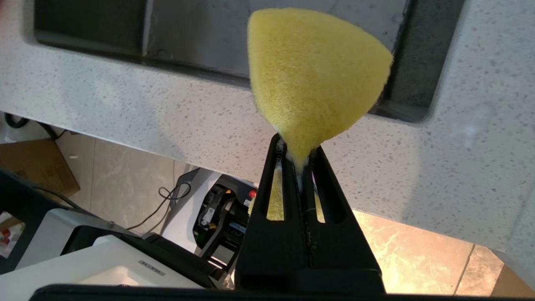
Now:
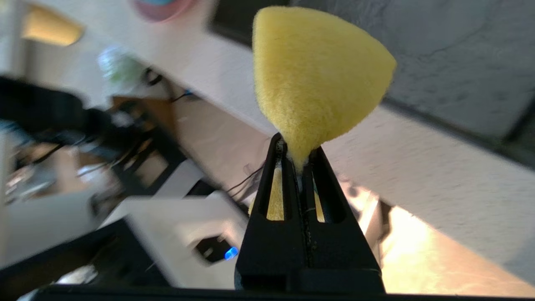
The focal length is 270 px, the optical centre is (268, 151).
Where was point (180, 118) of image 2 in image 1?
[71, 154]
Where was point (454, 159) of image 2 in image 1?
hidden
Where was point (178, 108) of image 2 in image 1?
[64, 145]
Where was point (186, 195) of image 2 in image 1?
[66, 250]
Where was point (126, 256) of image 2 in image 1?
out of view
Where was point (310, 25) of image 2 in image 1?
moved
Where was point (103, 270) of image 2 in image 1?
out of view
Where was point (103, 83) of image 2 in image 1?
out of view
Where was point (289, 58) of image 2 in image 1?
moved
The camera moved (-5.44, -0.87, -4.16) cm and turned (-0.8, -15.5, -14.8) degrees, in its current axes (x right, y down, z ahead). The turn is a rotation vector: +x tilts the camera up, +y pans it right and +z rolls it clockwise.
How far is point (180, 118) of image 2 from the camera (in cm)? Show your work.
In image 1: (71, 154)
Lens distortion: small
Without the rotation = (71, 154) rotated by (0.8, 15.5, 14.8) degrees = (171, 115)
Parallax in x = 171 - 180 = -9 px, too small to triangulate
Depth ≈ 176.0 cm
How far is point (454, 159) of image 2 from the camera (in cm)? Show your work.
In image 1: hidden, so can't triangulate
Depth ≈ 28.9 cm
